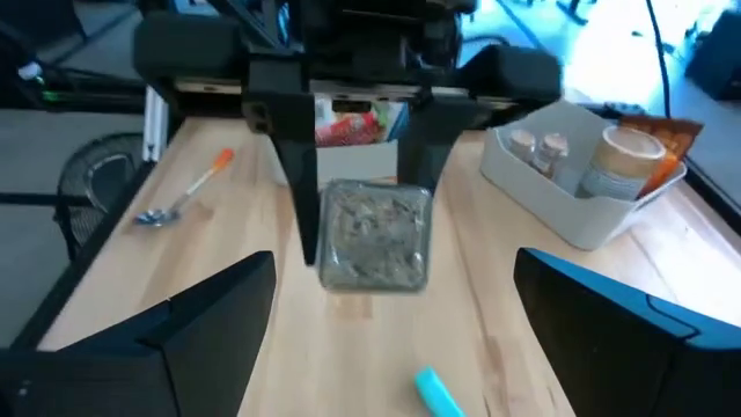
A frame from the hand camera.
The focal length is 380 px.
How far is the jar from the end effector fingertips? Measure in centimetres. Answer: 3.5 cm
